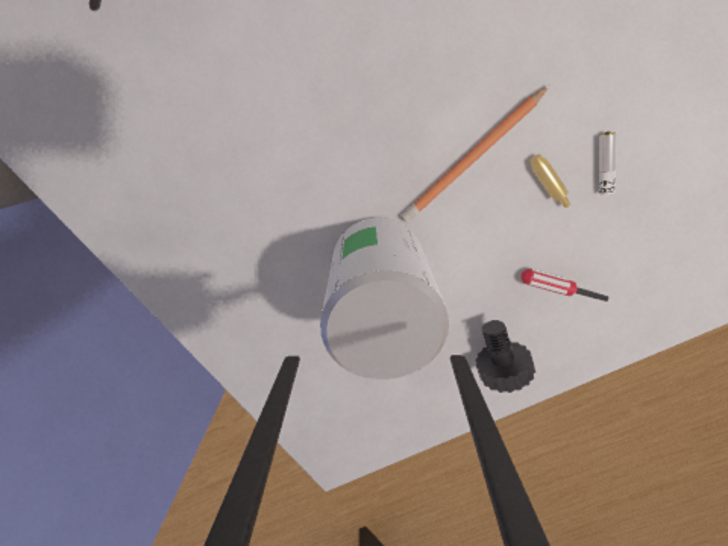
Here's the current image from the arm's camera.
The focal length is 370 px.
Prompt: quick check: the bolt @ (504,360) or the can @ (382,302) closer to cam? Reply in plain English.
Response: Comparing the bolt @ (504,360) with the can @ (382,302), the nearer to the camera is the can.

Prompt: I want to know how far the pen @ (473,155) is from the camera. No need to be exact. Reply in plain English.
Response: The photo places the pen @ (473,155) at a depth of 0.27 meters.

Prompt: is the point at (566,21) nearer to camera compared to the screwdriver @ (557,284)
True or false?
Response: True

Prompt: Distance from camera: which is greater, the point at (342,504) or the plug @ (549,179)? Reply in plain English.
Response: Between the point at (342,504) and the plug @ (549,179), the more distant from the lens is the point at (342,504).

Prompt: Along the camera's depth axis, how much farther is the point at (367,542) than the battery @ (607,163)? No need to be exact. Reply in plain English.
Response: Measured from the camera, the point at (367,542) sits behind the battery @ (607,163) by 1.64 meters.

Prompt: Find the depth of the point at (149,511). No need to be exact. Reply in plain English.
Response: From where the picture was taken, the point at (149,511) is about 0.56 meters away.

